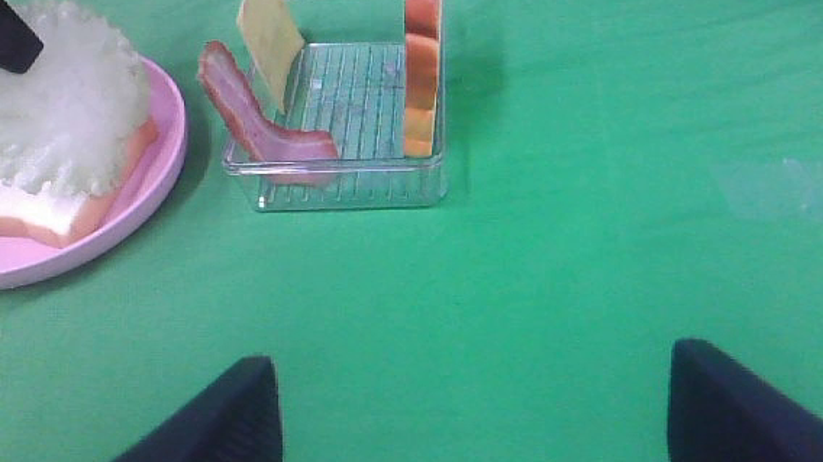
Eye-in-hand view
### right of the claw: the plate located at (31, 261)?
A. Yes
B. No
B

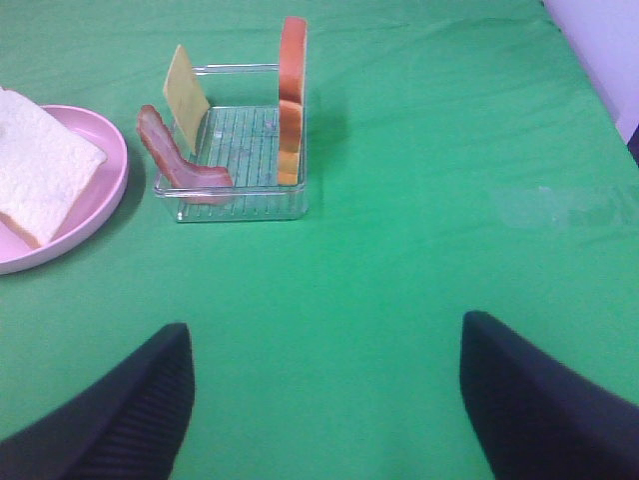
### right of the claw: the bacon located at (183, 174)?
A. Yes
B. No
B

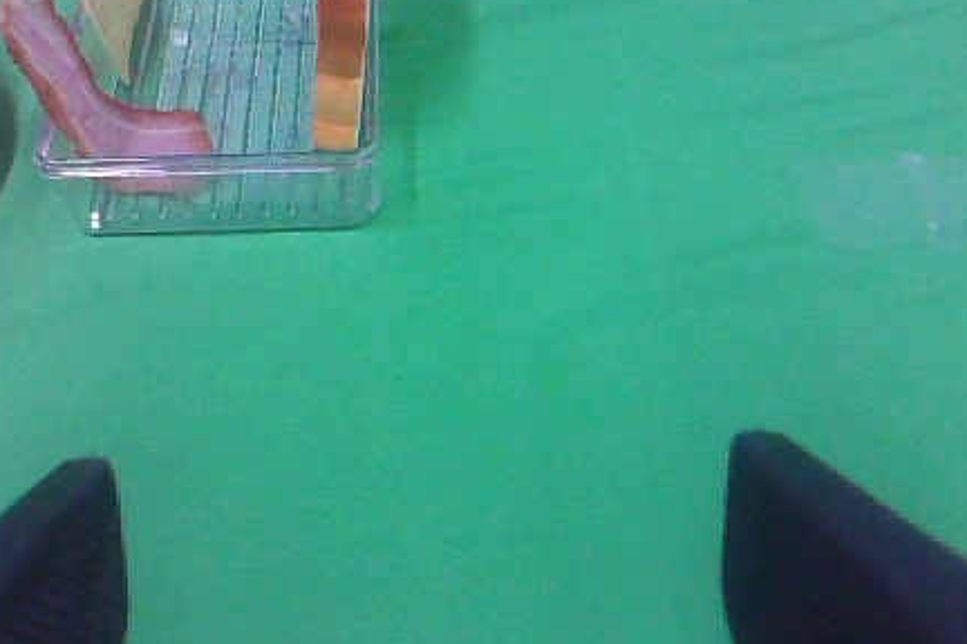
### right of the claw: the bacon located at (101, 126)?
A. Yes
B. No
B

